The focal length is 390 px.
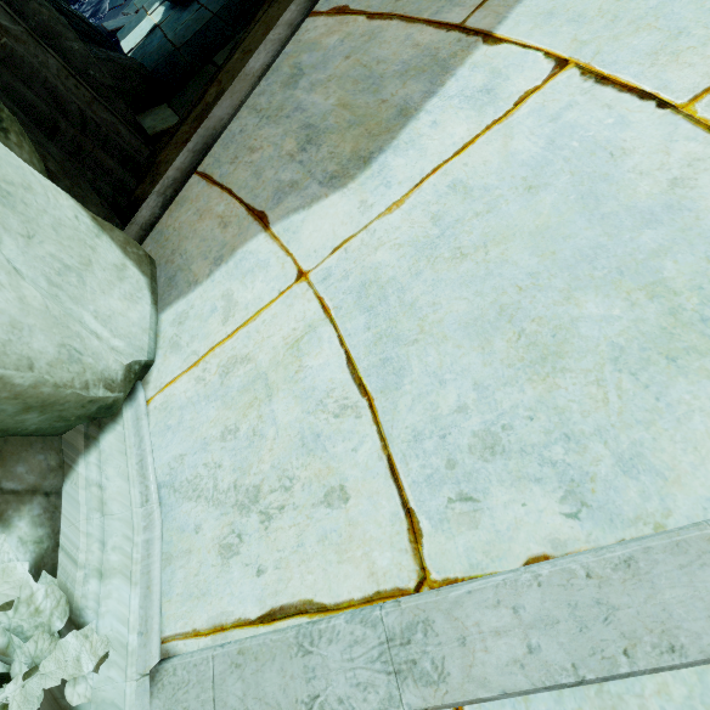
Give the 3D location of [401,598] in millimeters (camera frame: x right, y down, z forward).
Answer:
(132, 699, 1145)

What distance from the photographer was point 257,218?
2.08 metres

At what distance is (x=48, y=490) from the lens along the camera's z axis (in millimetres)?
1573

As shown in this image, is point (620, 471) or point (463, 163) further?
point (463, 163)

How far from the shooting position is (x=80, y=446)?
1.68m

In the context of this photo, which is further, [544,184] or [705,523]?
[544,184]

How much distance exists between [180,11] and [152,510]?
28.9 feet

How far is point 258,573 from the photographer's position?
1.35 meters

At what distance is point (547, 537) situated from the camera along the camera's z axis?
3.51 feet

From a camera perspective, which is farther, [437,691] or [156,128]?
[156,128]

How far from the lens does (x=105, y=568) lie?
1460 millimetres

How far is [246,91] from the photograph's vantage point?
8.49ft

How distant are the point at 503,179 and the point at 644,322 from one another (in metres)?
0.76

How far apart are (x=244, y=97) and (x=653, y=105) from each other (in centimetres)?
234

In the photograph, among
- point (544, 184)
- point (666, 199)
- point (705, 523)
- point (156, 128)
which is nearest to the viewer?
point (705, 523)

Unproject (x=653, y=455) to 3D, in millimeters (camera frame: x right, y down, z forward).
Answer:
(776, 260, 1046)

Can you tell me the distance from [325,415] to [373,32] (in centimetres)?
233

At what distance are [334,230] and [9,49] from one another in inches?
126

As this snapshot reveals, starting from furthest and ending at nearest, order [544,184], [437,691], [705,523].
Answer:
[544,184]
[437,691]
[705,523]

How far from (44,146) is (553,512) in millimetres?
3753

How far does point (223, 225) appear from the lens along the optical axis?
2178 millimetres

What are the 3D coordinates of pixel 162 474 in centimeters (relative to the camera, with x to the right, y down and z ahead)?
(-84, 52, 168)

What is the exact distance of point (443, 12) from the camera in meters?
2.09
